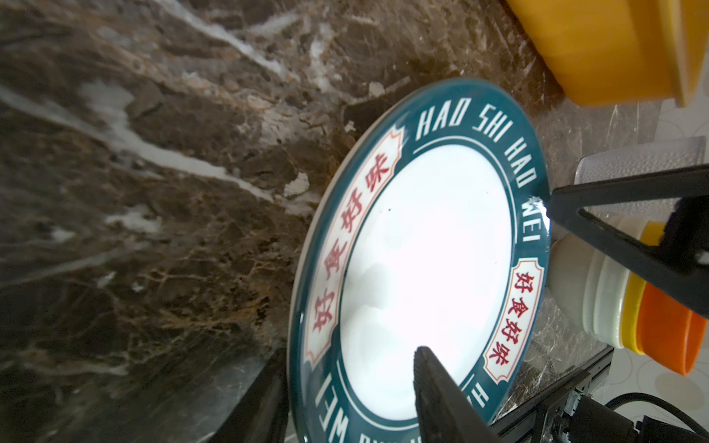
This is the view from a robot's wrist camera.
Under 2.5 inches from the camera, the point at (387,272)? Yes or no? no
Under 2 inches from the camera, the point at (187,111)? Yes or no? no
Under 17 inches from the camera, the point at (509,352)? Yes or no? yes
Under 6 inches from the camera, the point at (485,95)? Yes or no? yes
Under 9 inches from the camera, the point at (202,264)? Yes or no? yes
